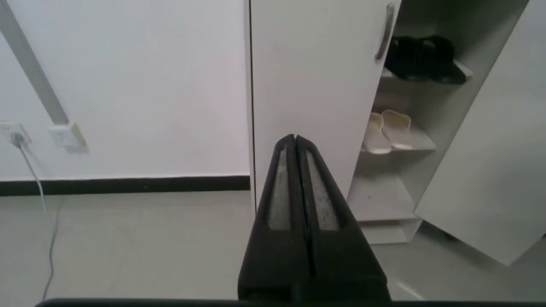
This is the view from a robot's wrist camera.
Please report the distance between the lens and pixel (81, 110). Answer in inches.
About 35 inches.
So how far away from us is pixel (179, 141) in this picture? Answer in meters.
About 0.99 meters.
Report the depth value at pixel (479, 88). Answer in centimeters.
About 63 centimeters.
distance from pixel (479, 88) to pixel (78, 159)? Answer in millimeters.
About 1249 millimeters.
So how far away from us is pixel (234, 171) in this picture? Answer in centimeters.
About 110 centimeters.
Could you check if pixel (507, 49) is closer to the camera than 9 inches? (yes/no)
No.
